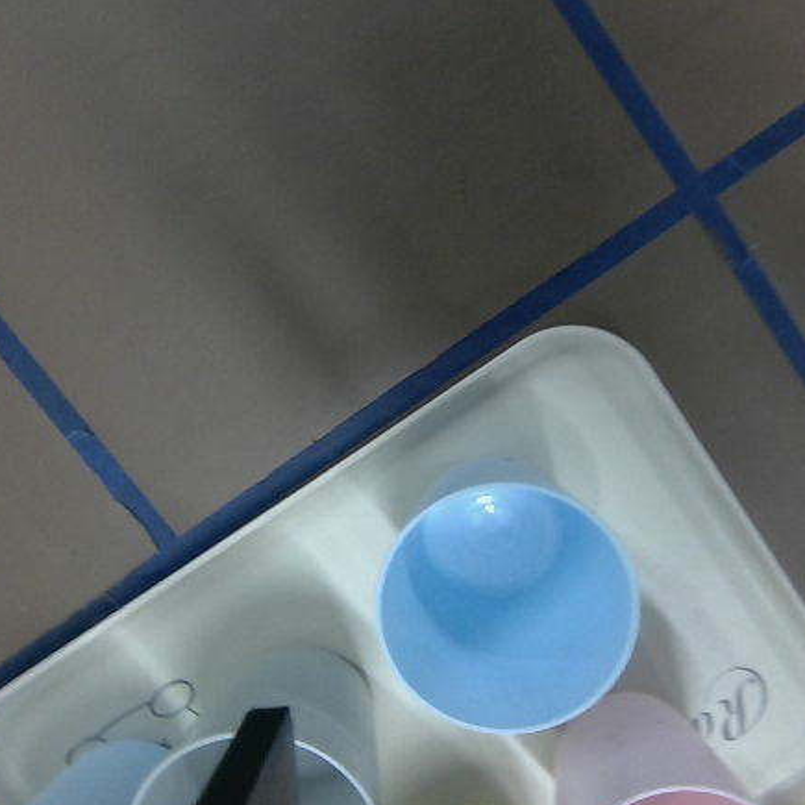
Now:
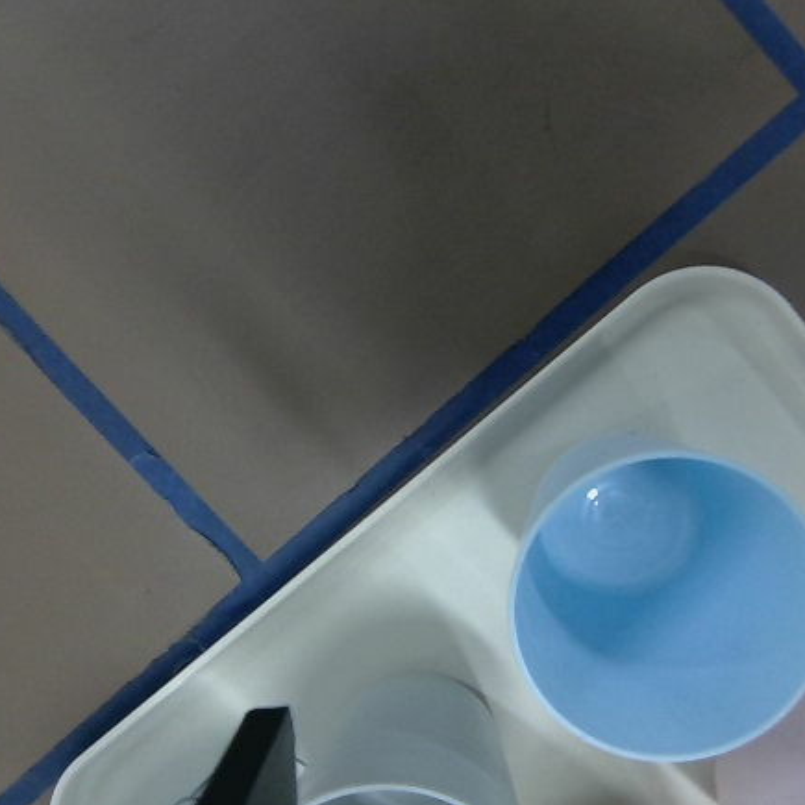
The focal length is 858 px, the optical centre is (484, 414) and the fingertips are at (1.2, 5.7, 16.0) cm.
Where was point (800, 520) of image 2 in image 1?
[622, 556]
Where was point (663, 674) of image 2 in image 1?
[505, 664]
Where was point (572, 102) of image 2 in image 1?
[487, 172]
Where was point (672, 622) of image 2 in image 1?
[523, 623]
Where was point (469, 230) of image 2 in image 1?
[387, 269]
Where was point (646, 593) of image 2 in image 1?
[509, 596]
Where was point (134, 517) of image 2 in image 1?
[67, 485]
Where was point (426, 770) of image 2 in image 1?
[305, 729]
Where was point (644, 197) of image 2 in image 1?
[538, 260]
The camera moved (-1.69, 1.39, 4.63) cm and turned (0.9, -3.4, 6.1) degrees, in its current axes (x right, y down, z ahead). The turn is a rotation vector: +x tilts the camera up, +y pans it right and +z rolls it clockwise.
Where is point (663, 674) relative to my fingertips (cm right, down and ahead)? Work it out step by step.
Match in image 1: (505, 664)
Lens distortion: small
Without the rotation = (505, 664) rotated by (-0.9, 3.4, -6.1) degrees = (584, 673)
Parallax in x = 584 - 663 = -79 px
Pixels from centre = 584 - 484 = 100 px
Depth = (focal length * move right - pixels from centre * move ahead) / parallax = (858 * (-1.69) - 100 * 4.63) / (-79) = (-1450.02 - 463) / (-79) = -1913.02 / (-79) = 24.2 cm
Right of the camera = (x - centre x) * depth / focal length = (663 - 484) * 24.2 / 858 = 5.0 cm
Down from the camera = (y - centre y) * depth / focal length = (674 - 414) * 24.2 / 858 = 7.3 cm
From the fingertips = (right, down, depth) - fingertips = (5.0, 7.3, 24.2) - (1.2, 5.7, 16.0) = (3.8, 1.6, 8.2) cm
Is that point where the fingertips would close? no
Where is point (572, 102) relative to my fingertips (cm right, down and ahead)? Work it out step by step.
Match in image 1: (487, 172)
Lens distortion: small
Without the rotation = (487, 172) rotated by (-0.9, 3.4, -6.1) degrees = (513, 185)
Parallax in y = 185 - 102 = 83 px
Pixels from centre = 185 - 414 = -229 px
Depth = (focal length * move down - pixels from centre * move ahead) / parallax = (858 * 1.39 - (-229) * 4.63) / 83 = (1192.62 - (-1060.27)) / 83 = 2252.89 / 83 = 27.1 cm
Right of the camera = (x - centre x) * depth / focal length = (572 - 484) * 27.1 / 858 = 2.8 cm
Down from the camera = (y - centre y) * depth / focal length = (102 - 414) * 27.1 / 858 = -9.9 cm
From the fingertips = (right, down, depth) - fingertips = (2.8, -9.9, 27.1) - (1.2, 5.7, 16.0) = (1.6, -15.6, 11.1) cm
Is that point where the fingertips would close? no
